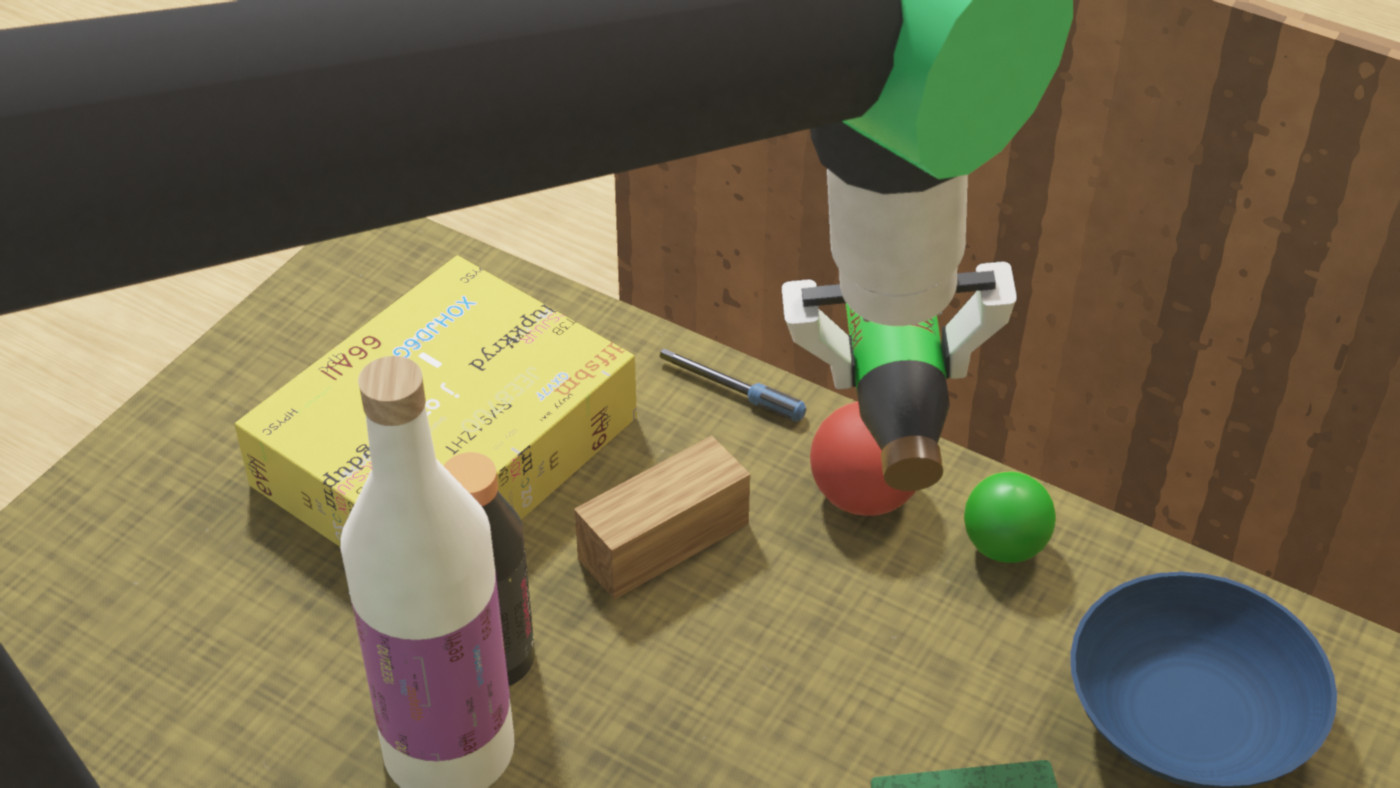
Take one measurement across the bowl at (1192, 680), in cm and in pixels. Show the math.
Physical size ≈ 14.8 cm
Endpoints: (1073, 680), (1334, 680)
Apparent size = 1334 − 1073 = 261 px
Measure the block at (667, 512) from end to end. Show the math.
Physical size ≈ 11.7 cm
Endpoints: (581, 561), (745, 469)
Apparent size = √((745 − 581)² + (561 − 469)²) = 188 px
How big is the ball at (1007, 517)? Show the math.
Physical size ≈ 5.5 cm
Endpoints: (964, 517), (1055, 517)
Apparent size = 1055 − 964 = 91 px
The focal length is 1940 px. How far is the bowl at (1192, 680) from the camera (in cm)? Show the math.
Distance from the camera = focal length × physical size ÷ apparent size = 1940 × 14.8 ÷ 261 = 110.0 cm
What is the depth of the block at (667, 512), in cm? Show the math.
Distance from the camera = focal length × physical size ÷ apparent size = 1940 × 11.7 ÷ 188 = 120.7 cm
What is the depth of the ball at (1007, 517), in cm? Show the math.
Distance from the camera = focal length × physical size ÷ apparent size = 1940 × 5.5 ÷ 91 = 117.3 cm
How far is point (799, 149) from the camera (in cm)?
169.5
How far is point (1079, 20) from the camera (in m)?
1.45
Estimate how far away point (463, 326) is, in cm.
128.4
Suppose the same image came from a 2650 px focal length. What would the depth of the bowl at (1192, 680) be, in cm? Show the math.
Distance from the camera = focal length × physical size ÷ apparent size = 2650 × 14.8 ÷ 261 = 150.3 cm
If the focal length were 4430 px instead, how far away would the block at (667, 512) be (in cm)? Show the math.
Distance from the camera = focal length × physical size ÷ apparent size = 4430 × 11.7 ÷ 188 = 275.7 cm
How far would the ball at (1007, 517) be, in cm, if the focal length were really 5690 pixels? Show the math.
Distance from the camera = focal length × physical size ÷ apparent size = 5690 × 5.5 ÷ 91 = 343.9 cm
